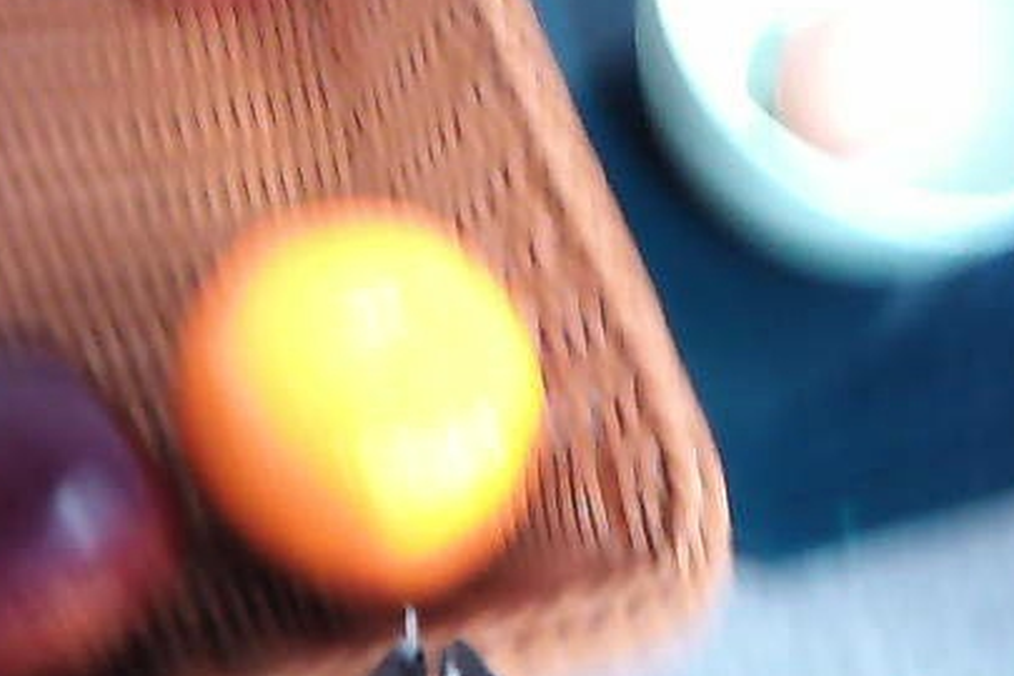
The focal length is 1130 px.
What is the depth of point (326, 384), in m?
0.217
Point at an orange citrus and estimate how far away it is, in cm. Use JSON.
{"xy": [361, 394], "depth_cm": 21.7}
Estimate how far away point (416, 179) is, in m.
0.292
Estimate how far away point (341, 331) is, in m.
0.221
